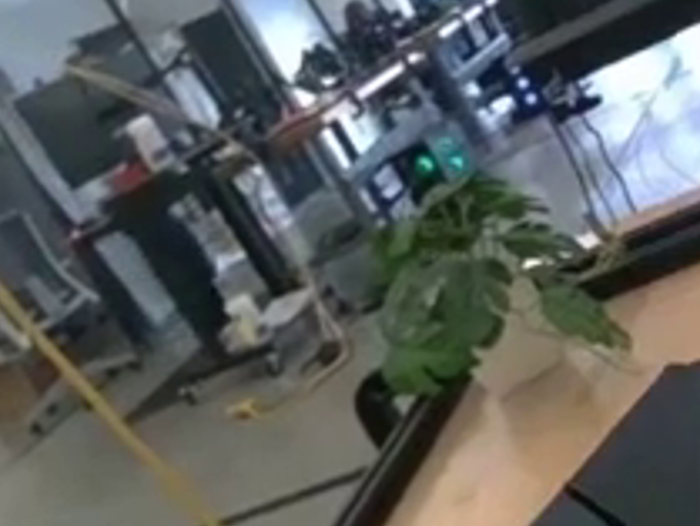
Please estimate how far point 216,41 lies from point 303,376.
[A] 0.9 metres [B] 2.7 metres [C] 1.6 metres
C
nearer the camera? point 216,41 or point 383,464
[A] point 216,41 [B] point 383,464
B
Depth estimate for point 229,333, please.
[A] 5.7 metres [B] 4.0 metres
B
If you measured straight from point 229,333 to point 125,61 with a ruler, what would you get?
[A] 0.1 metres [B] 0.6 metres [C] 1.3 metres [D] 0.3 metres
C
